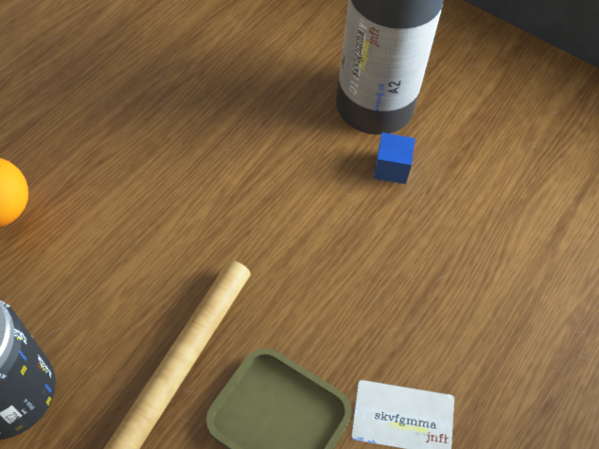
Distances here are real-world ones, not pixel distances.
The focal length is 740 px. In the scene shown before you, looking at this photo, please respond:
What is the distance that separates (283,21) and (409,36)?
9.78 inches

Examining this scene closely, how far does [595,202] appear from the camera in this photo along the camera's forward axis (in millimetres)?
768

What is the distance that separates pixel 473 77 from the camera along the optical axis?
0.852 meters

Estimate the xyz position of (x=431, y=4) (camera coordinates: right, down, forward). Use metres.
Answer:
(0.118, -0.196, 0.656)

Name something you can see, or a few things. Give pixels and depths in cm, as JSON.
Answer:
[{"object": "card", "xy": [403, 418], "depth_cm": 64.1}, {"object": "tray", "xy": [279, 418], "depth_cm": 63.5}, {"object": "cube", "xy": [394, 158], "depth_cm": 74.4}]

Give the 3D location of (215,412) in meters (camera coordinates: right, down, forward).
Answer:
(-0.072, 0.160, 0.629)

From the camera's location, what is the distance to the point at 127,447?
59.8 centimetres

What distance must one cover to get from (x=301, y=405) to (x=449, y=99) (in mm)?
392

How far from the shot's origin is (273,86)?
2.731 ft

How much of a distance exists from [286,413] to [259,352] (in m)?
0.058

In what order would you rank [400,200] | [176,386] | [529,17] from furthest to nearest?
[529,17] > [400,200] > [176,386]

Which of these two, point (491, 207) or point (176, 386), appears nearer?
point (176, 386)

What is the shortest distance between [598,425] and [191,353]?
1.193 ft

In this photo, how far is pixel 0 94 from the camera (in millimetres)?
811

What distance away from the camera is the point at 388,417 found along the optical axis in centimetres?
64.1

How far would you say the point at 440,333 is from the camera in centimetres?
68.5

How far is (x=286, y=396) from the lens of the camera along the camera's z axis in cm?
64.5

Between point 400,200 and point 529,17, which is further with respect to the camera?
point 529,17
